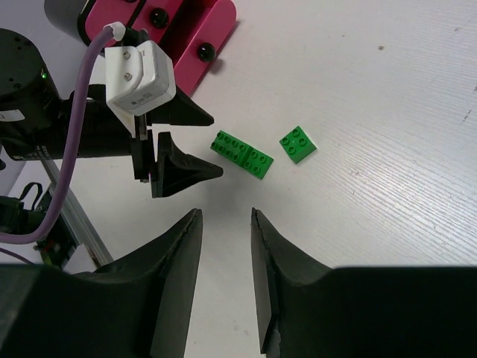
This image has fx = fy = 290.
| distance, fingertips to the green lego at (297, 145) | 22.8 centimetres |
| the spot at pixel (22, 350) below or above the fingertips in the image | below |
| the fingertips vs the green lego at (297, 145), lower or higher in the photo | lower |
